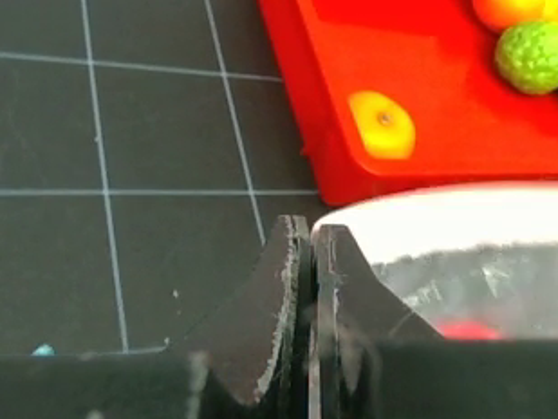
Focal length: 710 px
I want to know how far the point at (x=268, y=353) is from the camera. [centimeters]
Approx. 8.3cm.
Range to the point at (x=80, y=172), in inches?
Approx. 18.5in.
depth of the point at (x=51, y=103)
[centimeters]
Approx. 48.6cm.
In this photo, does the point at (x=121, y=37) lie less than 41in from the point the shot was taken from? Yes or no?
Yes.
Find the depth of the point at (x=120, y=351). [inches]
Approx. 16.7in.
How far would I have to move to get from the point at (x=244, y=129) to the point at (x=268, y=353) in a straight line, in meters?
Approx. 0.469m.
